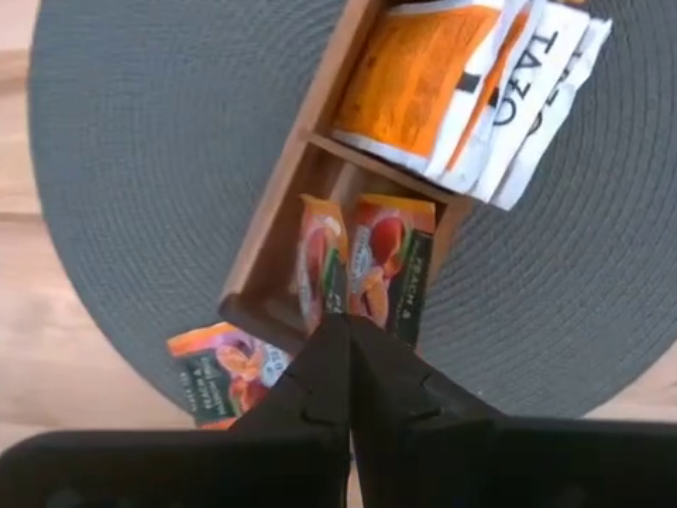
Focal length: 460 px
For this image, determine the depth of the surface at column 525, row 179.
Roughly 15.3 centimeters from the viewpoint.
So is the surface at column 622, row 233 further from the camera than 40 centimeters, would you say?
No.
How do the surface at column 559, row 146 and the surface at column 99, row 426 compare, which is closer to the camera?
The surface at column 559, row 146 is nearer.
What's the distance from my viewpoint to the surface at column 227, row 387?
About 25.5 centimeters.
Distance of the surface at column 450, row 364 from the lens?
It's roughly 24.4 centimeters from the lens.
